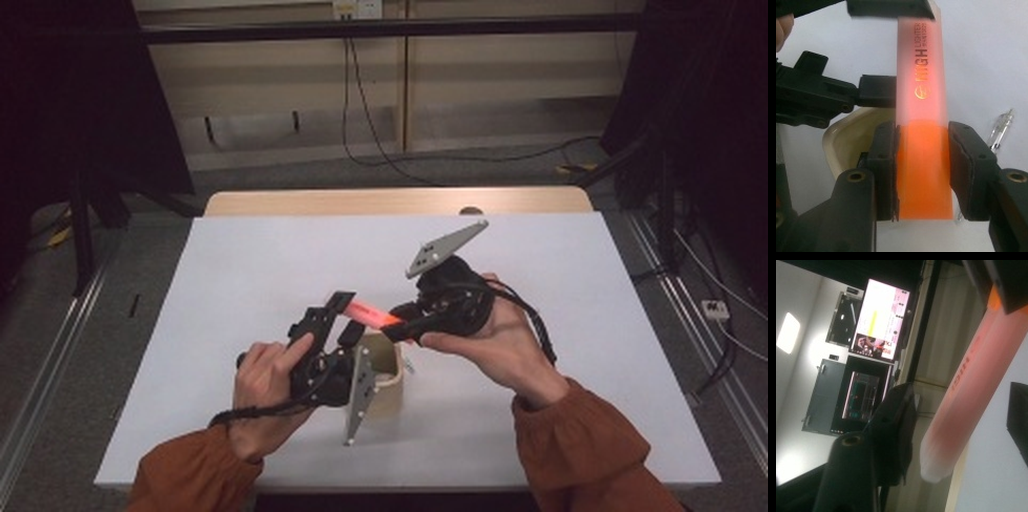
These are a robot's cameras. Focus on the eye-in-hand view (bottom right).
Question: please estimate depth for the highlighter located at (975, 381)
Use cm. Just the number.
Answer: 8.6

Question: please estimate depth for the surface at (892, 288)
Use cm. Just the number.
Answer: 185.3

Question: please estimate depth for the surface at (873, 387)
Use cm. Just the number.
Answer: 190.7

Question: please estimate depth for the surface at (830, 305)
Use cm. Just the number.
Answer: 443.5

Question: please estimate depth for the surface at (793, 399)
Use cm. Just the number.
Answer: 433.6

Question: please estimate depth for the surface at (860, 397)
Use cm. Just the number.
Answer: 189.7

